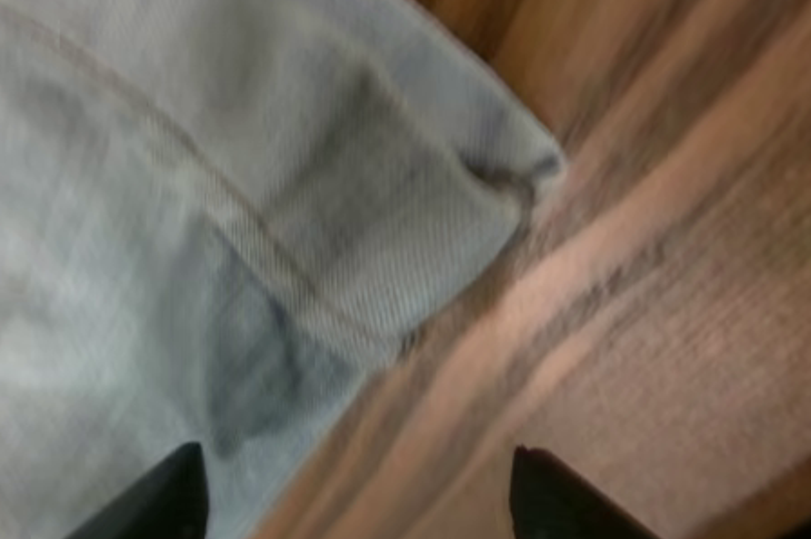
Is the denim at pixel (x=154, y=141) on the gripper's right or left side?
left
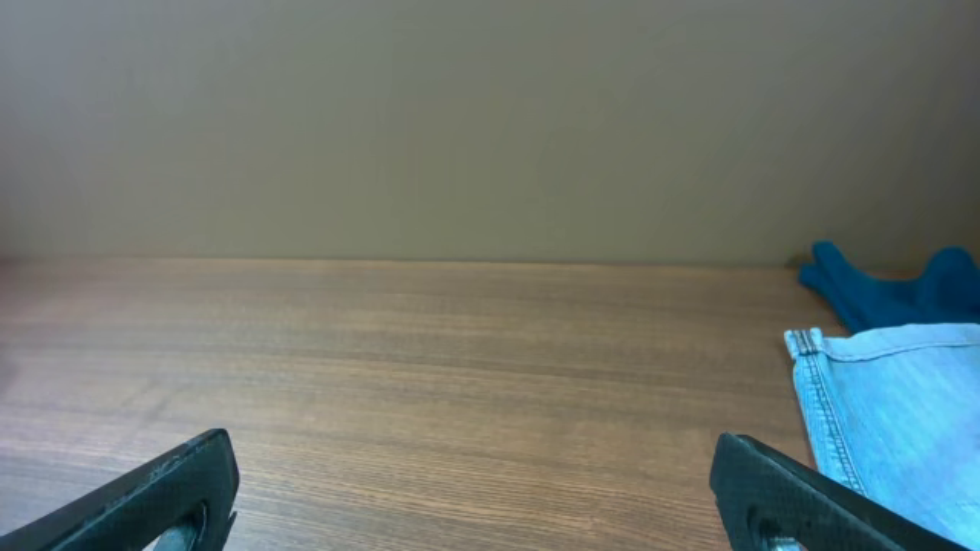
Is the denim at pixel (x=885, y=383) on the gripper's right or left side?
right
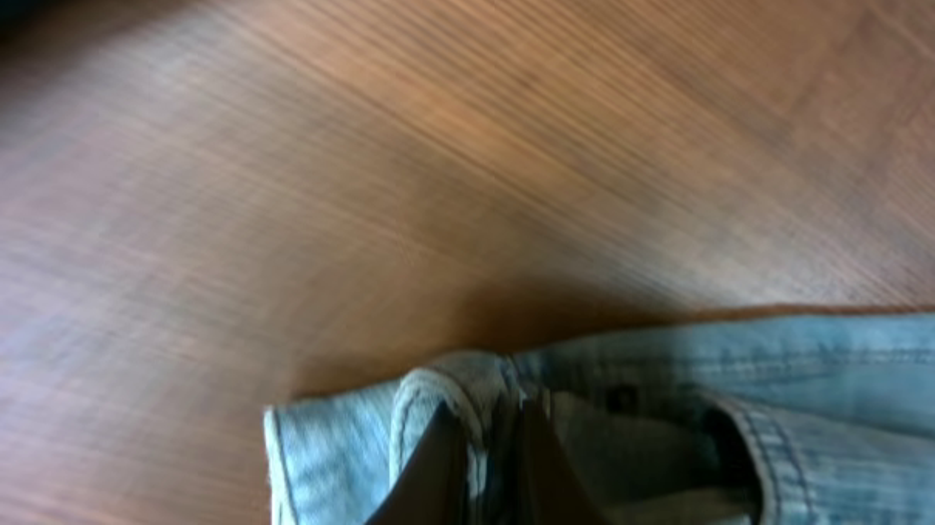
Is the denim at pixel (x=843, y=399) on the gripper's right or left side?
right
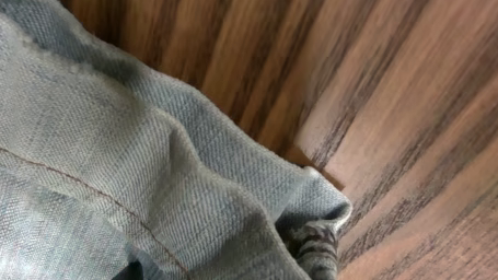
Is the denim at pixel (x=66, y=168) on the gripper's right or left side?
left
